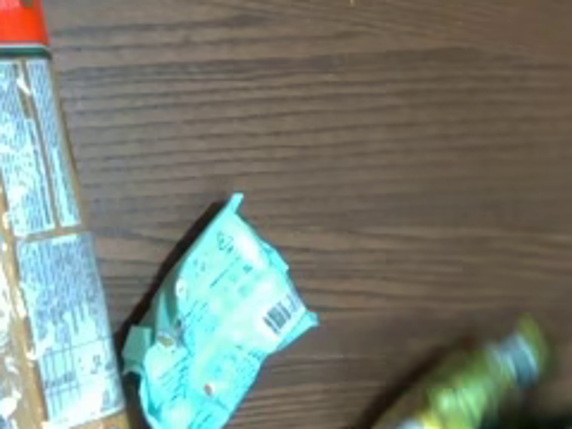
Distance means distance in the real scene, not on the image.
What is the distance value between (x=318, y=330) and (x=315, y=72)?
0.484ft

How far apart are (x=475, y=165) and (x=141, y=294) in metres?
0.247

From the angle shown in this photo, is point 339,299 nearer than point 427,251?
Yes

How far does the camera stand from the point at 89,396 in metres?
0.329

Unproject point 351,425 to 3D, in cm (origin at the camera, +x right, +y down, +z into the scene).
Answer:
(3.6, 11.8, 43.8)

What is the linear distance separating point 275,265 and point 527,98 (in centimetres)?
25.6

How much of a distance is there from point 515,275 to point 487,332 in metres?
0.046

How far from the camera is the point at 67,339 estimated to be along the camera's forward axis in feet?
1.069

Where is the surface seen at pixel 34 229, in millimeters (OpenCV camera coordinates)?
(-106, 7, 321)

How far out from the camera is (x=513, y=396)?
1.508ft

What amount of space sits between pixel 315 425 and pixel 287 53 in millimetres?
208

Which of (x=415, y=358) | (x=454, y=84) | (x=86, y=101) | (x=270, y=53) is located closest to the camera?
(x=86, y=101)

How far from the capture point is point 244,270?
0.382 metres

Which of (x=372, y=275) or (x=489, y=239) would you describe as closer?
(x=372, y=275)

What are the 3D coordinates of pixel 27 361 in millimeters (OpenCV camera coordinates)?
(-107, 61, 315)

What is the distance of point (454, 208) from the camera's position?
49.9 centimetres

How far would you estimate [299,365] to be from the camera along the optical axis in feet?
1.390

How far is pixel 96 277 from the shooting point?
34.3cm

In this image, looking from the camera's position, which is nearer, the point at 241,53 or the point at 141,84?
the point at 141,84

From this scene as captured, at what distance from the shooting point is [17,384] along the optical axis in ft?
1.024

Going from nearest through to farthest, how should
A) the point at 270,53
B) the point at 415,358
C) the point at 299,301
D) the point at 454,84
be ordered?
1. the point at 299,301
2. the point at 270,53
3. the point at 415,358
4. the point at 454,84

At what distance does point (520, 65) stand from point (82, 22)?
1.034ft

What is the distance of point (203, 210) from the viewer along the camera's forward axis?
0.402m
